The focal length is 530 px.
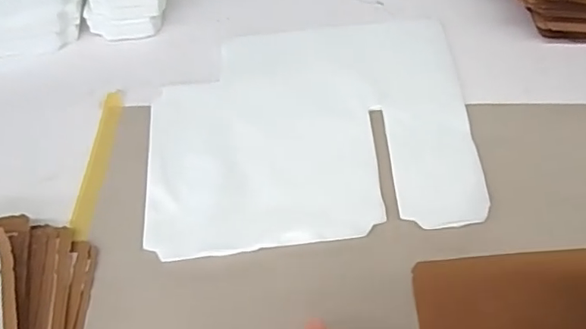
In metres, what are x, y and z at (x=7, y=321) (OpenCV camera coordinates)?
(-0.169, 0.093, 0.328)

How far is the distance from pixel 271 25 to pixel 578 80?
9.89 inches

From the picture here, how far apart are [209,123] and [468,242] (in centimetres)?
20.3

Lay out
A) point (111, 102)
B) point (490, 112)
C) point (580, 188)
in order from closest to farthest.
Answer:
point (580, 188), point (490, 112), point (111, 102)

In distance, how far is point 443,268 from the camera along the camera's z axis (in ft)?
1.055

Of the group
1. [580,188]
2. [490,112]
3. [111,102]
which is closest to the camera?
[580,188]

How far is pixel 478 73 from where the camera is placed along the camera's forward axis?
0.398 meters

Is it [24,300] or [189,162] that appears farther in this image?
[189,162]

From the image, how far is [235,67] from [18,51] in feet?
0.613

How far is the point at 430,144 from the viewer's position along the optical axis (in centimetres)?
37.4

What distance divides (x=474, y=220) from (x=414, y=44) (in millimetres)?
156

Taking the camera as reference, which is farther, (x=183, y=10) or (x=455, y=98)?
(x=183, y=10)

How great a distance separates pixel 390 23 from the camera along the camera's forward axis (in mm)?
434

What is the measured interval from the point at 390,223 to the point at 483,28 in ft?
0.628

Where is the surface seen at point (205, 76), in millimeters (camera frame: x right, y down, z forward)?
(-69, -71, 423)

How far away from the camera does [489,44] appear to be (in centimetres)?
41.5

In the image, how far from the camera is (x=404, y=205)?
1.161 ft

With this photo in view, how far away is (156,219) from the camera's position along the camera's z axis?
36.8cm

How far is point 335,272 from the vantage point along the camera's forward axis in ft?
1.112

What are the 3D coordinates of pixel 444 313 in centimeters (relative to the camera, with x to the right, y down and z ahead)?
(9.1, 8.9, 31.4)

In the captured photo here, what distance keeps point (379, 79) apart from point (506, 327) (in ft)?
0.657

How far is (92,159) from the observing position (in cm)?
40.1

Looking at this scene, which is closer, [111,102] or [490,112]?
[490,112]
